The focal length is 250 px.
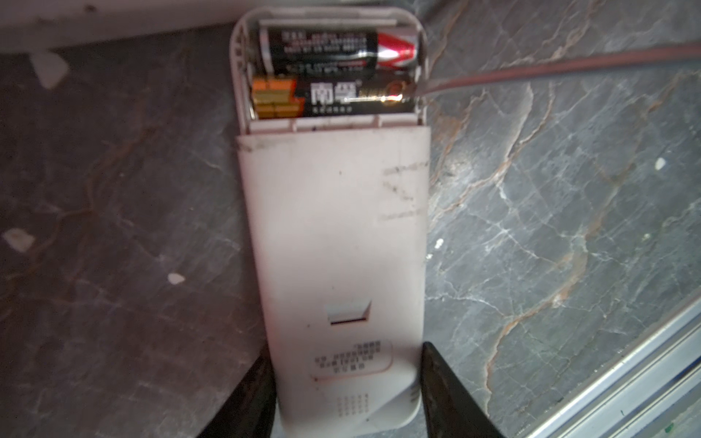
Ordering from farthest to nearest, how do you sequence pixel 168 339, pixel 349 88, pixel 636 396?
pixel 636 396, pixel 168 339, pixel 349 88

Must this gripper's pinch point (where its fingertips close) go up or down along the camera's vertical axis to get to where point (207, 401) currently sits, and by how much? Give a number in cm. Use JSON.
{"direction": "down", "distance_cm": 1.8}

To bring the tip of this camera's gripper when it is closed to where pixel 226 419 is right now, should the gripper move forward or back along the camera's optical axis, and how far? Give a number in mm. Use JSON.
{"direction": "back", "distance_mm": 31}

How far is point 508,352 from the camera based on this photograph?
11.7 centimetres

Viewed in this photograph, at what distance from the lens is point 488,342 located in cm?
11.3

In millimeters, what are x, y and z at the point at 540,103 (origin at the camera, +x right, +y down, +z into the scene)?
(70, -39, 90)

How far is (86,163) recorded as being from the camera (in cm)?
7.2

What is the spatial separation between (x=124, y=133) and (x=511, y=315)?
15.9 centimetres

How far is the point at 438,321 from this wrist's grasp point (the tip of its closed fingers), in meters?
0.042

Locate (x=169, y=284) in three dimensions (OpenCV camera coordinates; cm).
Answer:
(-6.1, 2.2, 8.4)

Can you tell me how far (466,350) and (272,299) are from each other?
0.092 metres

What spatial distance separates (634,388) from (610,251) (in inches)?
3.51

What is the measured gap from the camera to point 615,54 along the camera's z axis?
0.293ft

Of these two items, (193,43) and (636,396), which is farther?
(636,396)

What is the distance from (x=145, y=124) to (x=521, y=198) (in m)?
0.132

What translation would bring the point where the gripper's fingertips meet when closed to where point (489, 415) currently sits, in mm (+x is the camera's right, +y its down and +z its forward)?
(73, 43, 31)

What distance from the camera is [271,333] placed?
3.08 inches

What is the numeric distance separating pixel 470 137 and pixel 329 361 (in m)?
0.088

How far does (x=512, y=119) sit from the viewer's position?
8.9 cm

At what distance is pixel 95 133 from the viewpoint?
0.233 feet

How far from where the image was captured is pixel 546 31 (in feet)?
0.275

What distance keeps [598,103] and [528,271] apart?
0.066 m

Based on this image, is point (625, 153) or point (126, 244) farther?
point (625, 153)

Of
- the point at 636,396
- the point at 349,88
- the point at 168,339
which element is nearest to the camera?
the point at 349,88

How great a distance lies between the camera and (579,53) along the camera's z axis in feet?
0.287

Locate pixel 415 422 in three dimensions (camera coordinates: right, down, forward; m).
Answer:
(0.032, 0.092, 0.118)

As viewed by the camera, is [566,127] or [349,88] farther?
[566,127]
